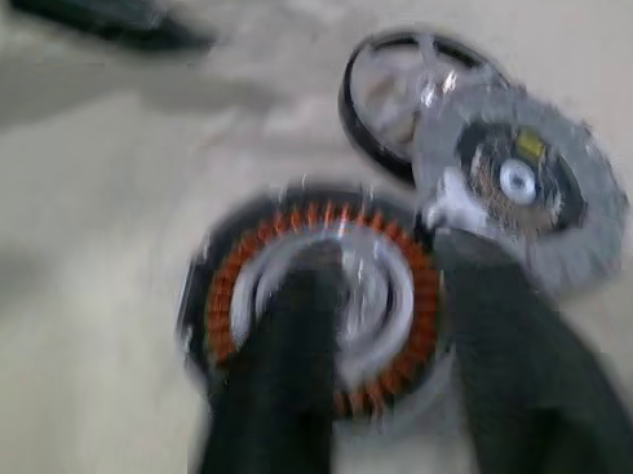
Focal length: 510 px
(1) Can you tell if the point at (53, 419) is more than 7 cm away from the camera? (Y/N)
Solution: Y
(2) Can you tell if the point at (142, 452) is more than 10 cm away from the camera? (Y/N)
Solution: Y
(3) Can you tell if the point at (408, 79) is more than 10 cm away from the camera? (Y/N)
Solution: Y
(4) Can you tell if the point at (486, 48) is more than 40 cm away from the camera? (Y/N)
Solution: N
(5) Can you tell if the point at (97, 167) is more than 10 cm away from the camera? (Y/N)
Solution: Y
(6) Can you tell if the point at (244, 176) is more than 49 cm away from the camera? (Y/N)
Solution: N
